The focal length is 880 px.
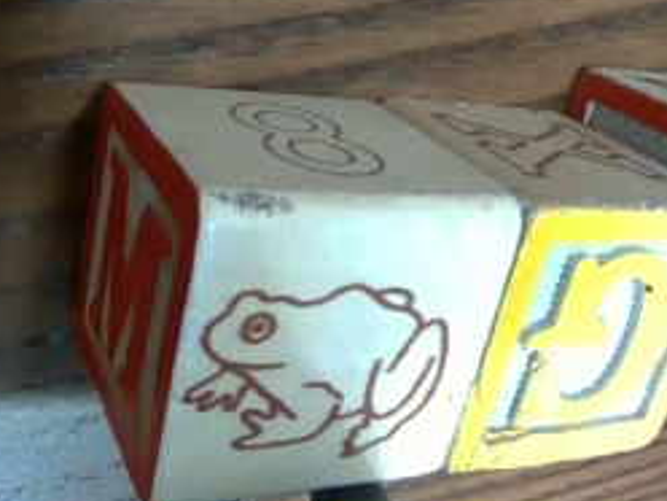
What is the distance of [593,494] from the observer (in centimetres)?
16.0

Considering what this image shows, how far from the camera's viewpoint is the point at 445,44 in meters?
0.101

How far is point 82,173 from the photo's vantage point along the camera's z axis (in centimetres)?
8.8

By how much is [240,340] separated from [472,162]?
3.0 centimetres

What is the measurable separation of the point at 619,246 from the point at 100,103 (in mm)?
51

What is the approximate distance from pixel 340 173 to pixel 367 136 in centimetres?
1.3

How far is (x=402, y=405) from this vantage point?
7.9cm

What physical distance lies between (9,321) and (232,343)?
0.037m

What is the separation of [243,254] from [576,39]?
0.209ft

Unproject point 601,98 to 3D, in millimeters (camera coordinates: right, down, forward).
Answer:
(32, -19, 108)

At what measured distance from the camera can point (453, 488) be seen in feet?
0.464

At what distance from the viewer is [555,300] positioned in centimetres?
8.2

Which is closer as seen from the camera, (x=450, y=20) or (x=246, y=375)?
(x=246, y=375)

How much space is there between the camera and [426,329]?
7.6 cm

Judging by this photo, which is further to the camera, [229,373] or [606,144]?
[606,144]

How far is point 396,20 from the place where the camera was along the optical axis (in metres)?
0.096

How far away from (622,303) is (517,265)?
0.015 meters

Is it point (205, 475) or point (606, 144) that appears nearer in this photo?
point (205, 475)

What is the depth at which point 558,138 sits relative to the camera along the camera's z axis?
0.099 m

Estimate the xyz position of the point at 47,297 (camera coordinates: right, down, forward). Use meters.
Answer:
(-0.031, 0.005, 0.093)

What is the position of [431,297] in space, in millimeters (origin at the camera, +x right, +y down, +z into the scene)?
(8, 4, 75)
